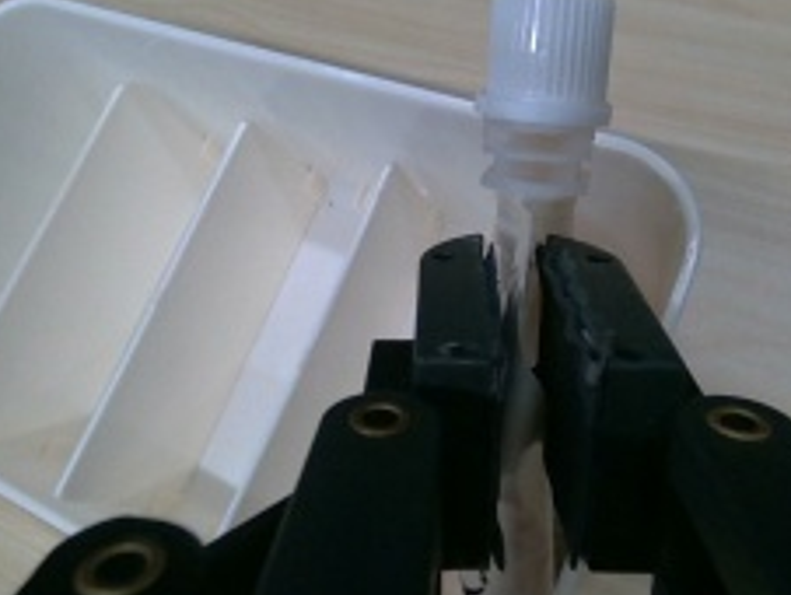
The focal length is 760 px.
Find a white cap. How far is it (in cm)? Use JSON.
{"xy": [547, 22], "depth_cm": 9.0}
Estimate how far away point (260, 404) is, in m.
0.269
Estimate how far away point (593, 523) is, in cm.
7.6
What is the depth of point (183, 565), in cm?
5.5
